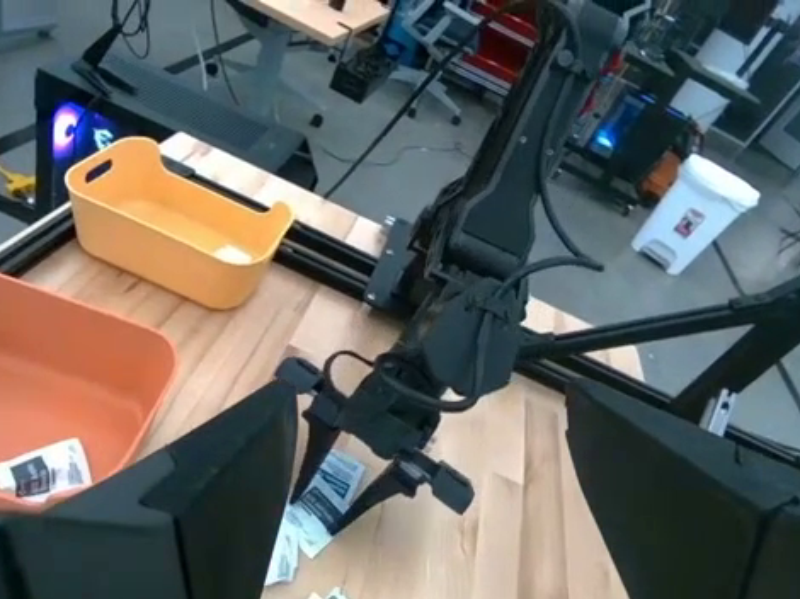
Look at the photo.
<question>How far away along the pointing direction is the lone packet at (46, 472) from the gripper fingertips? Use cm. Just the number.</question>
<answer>22.6</answer>
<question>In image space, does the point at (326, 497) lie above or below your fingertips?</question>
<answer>below</answer>
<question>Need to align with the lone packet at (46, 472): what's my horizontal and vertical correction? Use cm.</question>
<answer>left by 25.0, down by 18.3</answer>
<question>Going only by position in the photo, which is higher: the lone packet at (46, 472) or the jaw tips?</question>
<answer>the jaw tips</answer>
